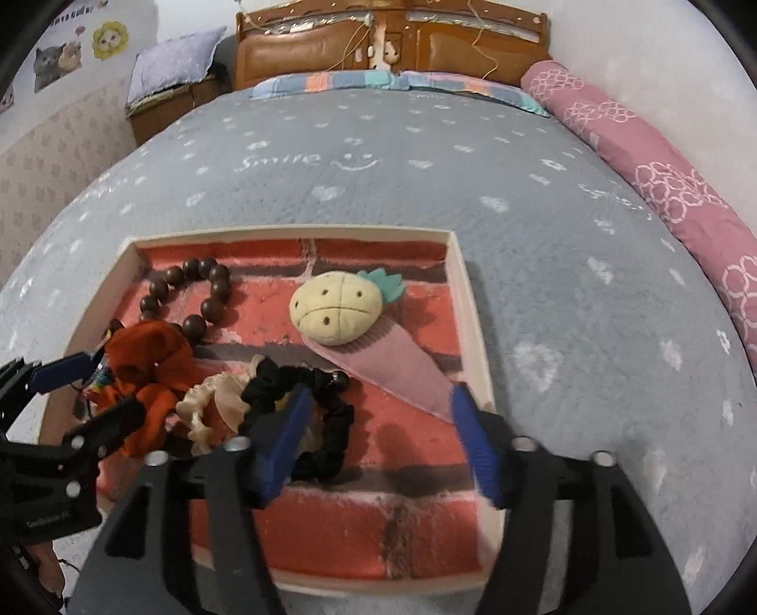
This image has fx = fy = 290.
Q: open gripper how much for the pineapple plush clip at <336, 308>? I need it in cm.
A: About 5.9 cm.
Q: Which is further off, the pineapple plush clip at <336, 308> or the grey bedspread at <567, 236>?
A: The grey bedspread.
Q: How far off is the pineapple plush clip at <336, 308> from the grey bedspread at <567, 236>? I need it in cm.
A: About 29.1 cm.
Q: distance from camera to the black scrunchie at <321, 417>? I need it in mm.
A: About 150 mm.
